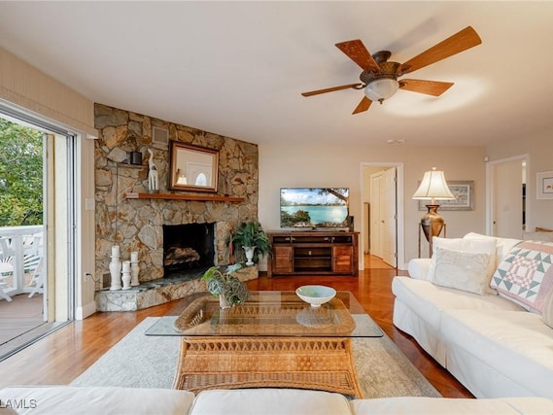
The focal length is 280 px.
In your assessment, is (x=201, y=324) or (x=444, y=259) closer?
(x=201, y=324)

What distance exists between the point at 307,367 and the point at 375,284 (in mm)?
2702

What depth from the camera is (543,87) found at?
2503 mm

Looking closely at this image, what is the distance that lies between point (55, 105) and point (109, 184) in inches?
35.8

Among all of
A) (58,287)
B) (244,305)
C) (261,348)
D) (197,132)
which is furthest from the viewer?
(197,132)

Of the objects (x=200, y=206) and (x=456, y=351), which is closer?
(x=456, y=351)

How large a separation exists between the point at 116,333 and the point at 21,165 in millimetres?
1918

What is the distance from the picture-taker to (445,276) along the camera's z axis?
7.28ft

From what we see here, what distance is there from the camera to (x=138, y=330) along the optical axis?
250 centimetres

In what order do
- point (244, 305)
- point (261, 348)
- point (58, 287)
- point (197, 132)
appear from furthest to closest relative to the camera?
point (197, 132) → point (58, 287) → point (244, 305) → point (261, 348)

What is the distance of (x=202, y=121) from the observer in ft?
11.7

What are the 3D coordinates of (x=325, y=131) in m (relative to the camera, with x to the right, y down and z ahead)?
(0.70, -1.09, 3.95)

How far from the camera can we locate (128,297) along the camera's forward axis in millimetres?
2965

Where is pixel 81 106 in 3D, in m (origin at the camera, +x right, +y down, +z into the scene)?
(-1.91, -0.99, 2.72)

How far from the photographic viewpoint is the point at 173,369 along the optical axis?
1.92 meters

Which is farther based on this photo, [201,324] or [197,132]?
[197,132]

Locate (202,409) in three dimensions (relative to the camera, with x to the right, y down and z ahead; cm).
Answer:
(-25, 68, 93)

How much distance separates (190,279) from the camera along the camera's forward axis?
3502 mm

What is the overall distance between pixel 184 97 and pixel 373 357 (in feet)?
9.35

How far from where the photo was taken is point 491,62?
2.07 m

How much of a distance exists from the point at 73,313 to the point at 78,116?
6.32 feet

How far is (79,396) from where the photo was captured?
3.20ft

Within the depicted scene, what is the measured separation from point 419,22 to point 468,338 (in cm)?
185
